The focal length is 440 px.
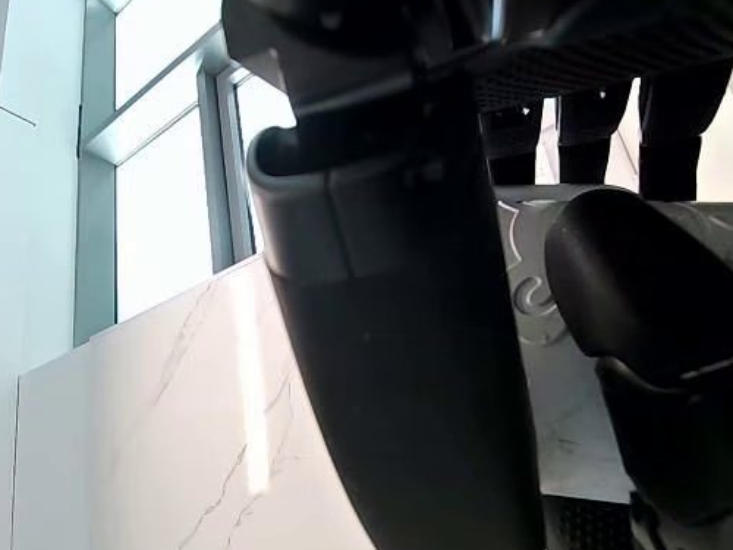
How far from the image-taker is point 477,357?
54mm

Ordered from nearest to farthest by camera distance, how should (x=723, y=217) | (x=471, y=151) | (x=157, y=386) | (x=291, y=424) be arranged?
(x=471, y=151), (x=723, y=217), (x=291, y=424), (x=157, y=386)

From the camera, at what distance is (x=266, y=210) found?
54 mm

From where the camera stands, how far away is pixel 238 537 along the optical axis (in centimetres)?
75.0

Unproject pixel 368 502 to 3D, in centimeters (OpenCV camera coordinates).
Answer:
(0.0, 3.4, 6.5)

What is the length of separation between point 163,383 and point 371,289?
1.019 metres

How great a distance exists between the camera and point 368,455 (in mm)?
61

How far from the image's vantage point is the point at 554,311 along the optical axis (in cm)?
8.3

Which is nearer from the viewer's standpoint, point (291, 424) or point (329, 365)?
point (329, 365)

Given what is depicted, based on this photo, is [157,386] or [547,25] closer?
[547,25]

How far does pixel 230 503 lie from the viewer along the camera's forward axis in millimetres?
775

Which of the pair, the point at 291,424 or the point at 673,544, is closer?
the point at 673,544

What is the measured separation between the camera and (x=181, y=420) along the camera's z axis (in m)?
0.888

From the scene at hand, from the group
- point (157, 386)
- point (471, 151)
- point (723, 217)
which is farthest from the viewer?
point (157, 386)

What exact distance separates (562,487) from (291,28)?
9.3cm

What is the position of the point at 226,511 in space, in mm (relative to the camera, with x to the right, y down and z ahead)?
(-249, 423, 777)

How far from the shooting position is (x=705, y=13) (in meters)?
0.054

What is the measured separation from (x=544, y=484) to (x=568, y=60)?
0.259 ft

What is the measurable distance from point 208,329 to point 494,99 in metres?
0.890

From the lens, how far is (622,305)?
0.060 meters

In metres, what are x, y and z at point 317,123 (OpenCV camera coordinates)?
(-0.005, -0.017, 0.051)

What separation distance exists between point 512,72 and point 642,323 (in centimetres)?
3.9
